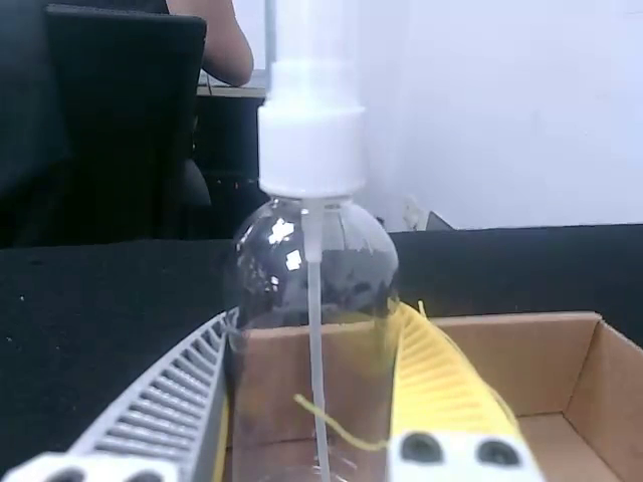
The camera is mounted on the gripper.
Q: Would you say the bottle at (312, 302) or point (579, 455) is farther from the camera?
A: point (579, 455)
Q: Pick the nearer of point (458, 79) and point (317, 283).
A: point (317, 283)
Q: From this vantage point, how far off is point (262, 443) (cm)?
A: 10.7
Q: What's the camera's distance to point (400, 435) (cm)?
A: 7.9
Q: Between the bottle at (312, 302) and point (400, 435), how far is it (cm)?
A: 3.0
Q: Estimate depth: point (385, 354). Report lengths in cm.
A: 10.5
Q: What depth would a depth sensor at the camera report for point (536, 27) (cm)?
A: 100.9
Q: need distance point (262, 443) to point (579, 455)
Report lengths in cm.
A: 15.1
